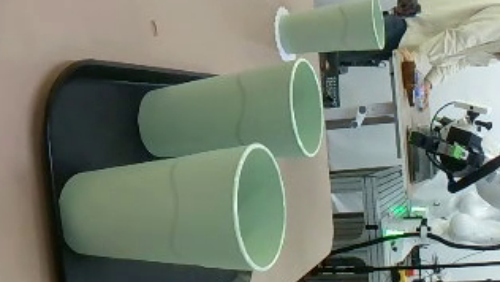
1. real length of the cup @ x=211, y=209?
17.0 cm.
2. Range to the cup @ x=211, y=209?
35.3 cm.
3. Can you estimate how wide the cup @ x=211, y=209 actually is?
6.9 cm.
